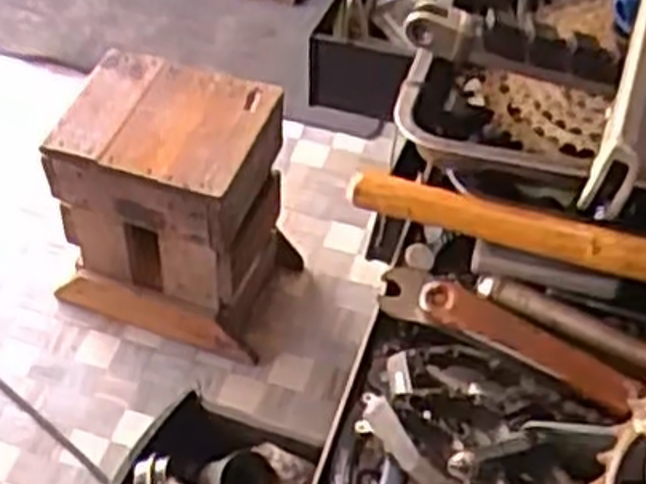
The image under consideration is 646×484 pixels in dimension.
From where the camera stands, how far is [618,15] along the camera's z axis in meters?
0.739

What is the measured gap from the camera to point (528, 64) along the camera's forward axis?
2.283ft

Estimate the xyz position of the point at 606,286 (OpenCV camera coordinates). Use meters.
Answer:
(0.189, 0.032, 0.697)

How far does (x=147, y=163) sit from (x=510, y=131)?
81.5cm

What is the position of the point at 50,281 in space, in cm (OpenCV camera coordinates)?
(-50.1, 7.3, 178.2)

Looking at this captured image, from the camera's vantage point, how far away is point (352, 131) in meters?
2.062

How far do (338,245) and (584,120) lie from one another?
1.160 meters

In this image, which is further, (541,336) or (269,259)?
(269,259)

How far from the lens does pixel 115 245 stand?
1659 mm

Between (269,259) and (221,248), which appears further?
(269,259)

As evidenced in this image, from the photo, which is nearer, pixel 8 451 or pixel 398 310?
pixel 398 310

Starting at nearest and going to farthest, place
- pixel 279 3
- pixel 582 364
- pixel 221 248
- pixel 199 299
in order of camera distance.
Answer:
1. pixel 582 364
2. pixel 221 248
3. pixel 199 299
4. pixel 279 3

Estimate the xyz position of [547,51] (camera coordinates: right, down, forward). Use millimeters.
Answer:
(144, -123, 684)

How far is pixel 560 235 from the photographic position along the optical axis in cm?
69.0

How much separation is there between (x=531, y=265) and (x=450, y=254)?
59 mm

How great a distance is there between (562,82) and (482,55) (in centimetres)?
5.9

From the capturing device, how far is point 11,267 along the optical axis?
6.013 ft

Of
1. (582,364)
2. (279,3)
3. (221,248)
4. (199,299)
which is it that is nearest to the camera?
(582,364)

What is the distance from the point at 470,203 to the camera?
0.707m

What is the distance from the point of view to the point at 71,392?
1636mm

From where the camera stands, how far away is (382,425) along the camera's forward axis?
0.525 metres

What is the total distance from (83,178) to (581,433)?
3.431ft

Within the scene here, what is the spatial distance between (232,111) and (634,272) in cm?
94.2
